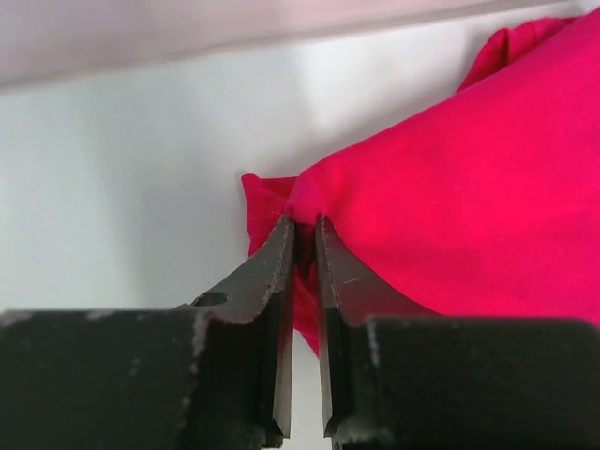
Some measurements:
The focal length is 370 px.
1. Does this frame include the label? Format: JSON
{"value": false}
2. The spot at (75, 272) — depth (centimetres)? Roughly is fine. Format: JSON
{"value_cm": 14}
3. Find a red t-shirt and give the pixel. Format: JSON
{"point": [469, 179]}
